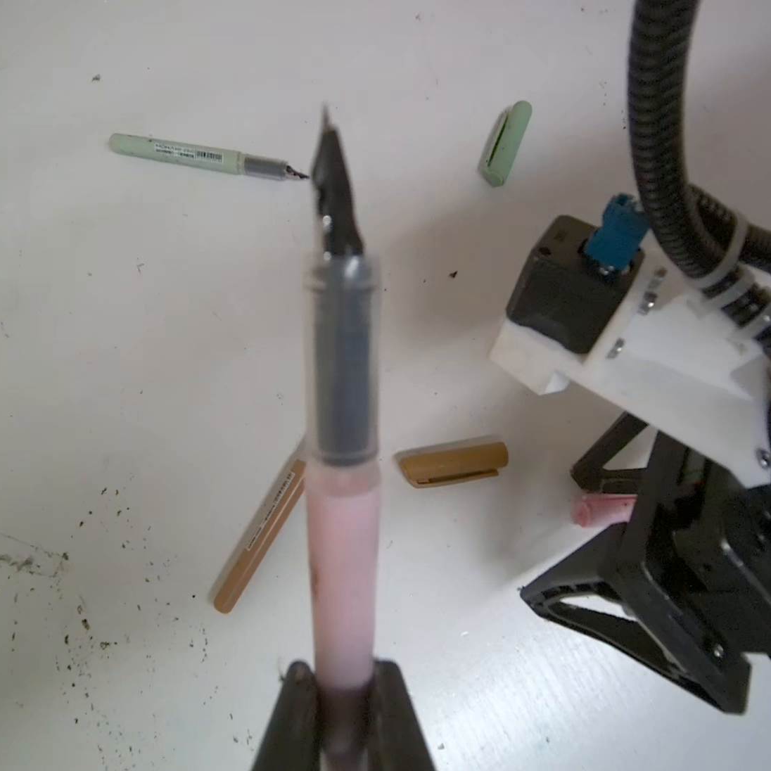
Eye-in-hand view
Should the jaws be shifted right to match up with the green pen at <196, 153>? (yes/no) no
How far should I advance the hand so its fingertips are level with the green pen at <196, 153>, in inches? The green pen at <196, 153> is 10 in ahead.
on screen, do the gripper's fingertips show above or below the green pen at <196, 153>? The gripper's fingertips appear below the green pen at <196, 153> in the frame.
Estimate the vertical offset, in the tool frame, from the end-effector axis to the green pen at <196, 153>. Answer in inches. It's 4 in up in the gripper's frame.
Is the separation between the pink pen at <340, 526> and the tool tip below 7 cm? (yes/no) yes
